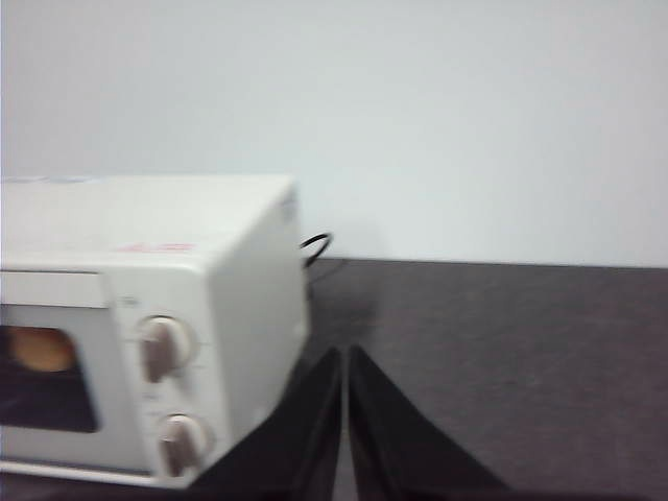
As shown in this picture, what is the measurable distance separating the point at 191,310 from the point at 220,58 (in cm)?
49.7

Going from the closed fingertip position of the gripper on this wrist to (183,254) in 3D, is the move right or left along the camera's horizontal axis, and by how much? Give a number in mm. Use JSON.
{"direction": "left", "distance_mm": 96}

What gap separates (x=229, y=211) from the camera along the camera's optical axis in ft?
1.165

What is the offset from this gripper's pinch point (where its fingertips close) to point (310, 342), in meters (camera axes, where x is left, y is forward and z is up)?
(0.038, 0.422, -0.079)

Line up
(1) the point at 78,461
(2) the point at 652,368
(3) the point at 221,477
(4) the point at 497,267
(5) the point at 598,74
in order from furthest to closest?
(4) the point at 497,267 > (5) the point at 598,74 > (2) the point at 652,368 > (1) the point at 78,461 > (3) the point at 221,477

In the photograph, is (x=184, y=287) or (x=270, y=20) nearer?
(x=184, y=287)

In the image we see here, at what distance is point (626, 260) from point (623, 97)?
0.755 ft

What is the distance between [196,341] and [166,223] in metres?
0.096

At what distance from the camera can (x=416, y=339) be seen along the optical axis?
542mm

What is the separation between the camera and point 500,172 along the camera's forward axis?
660 millimetres

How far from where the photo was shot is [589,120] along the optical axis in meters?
0.616

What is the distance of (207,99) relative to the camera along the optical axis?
0.689 metres

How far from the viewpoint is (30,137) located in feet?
2.494

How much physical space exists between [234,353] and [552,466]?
0.872 feet

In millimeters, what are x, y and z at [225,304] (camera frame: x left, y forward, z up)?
(74, 298, -35)

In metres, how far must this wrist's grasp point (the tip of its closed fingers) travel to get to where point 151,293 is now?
0.190

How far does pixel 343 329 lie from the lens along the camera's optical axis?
1.863 ft

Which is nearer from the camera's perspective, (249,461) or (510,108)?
(249,461)

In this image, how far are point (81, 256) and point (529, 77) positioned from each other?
559mm

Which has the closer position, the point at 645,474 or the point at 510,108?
the point at 645,474

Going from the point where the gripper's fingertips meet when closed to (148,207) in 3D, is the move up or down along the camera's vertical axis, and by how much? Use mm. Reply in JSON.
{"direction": "up", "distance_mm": 63}

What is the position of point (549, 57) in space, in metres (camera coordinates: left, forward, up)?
(-0.260, 0.595, 0.241)

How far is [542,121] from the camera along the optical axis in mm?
625

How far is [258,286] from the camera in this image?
0.349 meters

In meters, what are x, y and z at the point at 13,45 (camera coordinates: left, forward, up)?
(0.495, 0.704, 0.306)

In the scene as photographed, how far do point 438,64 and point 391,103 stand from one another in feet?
0.255

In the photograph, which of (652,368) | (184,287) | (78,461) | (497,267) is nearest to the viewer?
(184,287)
